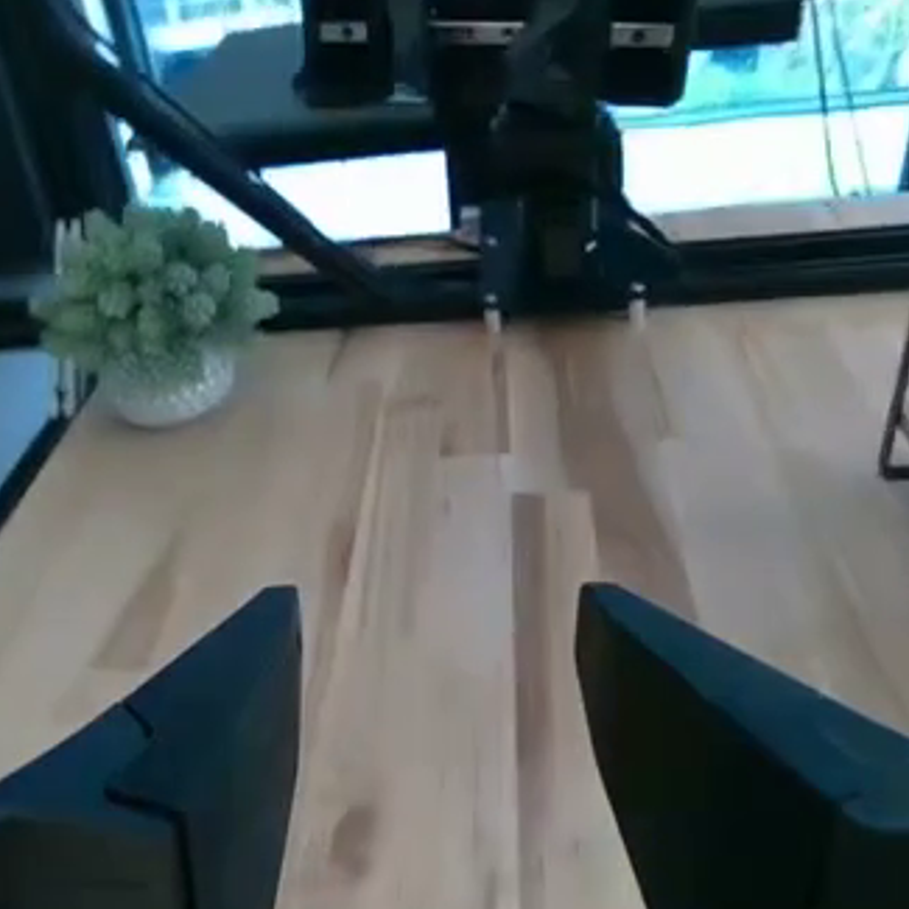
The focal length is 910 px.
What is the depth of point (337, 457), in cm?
58.5
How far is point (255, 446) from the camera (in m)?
0.606
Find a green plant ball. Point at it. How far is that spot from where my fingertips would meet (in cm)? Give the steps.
Where the fingertips would meet: at (457, 619), depth ≈ 10.9 cm
Green plant ball: at (149, 289), depth ≈ 56.0 cm
Forward = object depth − fingertip depth = 56.0 − 10.9 = 45.1 cm
Right of the fingertips ≈ -14.6 cm
Down from the fingertips ≈ -12.7 cm
Distance = √(forward² + right² + down²) = √(45.1² + (-14.6)² + (-12.7)²) = 49.1 cm
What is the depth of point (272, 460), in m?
0.591
